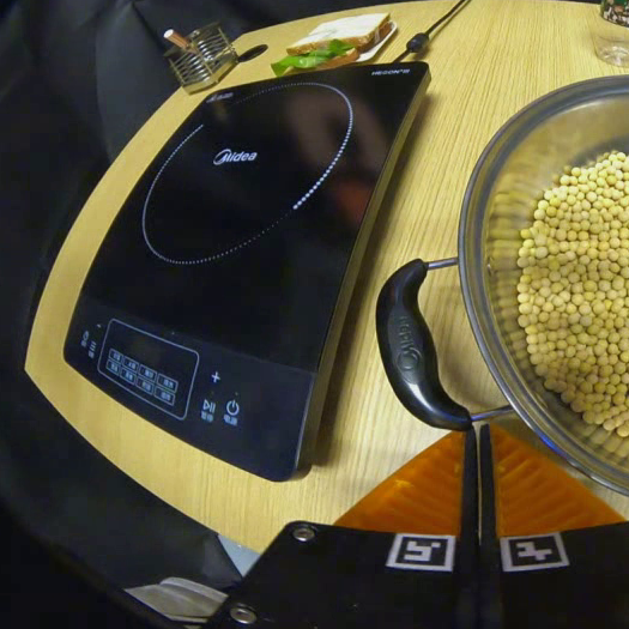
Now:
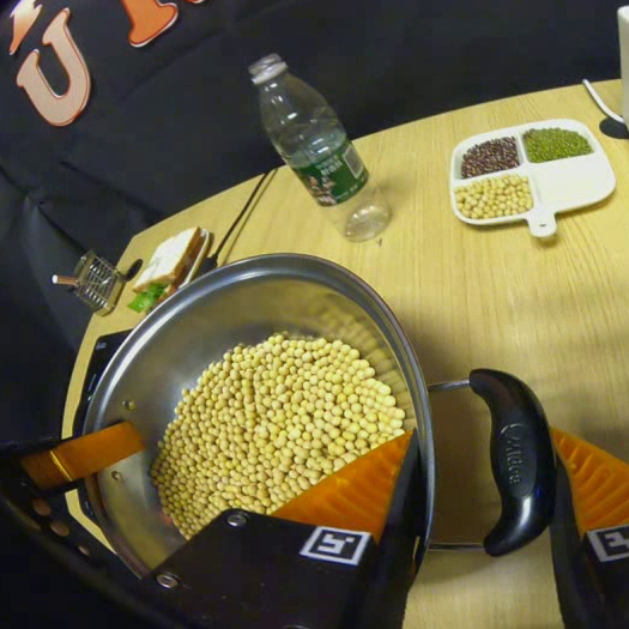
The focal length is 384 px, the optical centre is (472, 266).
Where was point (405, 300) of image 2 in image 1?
out of view
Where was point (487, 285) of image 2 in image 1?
out of view
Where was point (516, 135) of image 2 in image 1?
out of view
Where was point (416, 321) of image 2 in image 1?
out of view
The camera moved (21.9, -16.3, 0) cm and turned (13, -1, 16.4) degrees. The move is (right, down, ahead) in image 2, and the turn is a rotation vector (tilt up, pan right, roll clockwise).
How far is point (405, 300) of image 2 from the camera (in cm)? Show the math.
Match in image 1: out of view, so can't triangulate
Depth by eye ~ 31.7 cm
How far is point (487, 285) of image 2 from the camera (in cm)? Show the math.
Match in image 1: out of view, so can't triangulate
Depth by eye ~ 30.4 cm
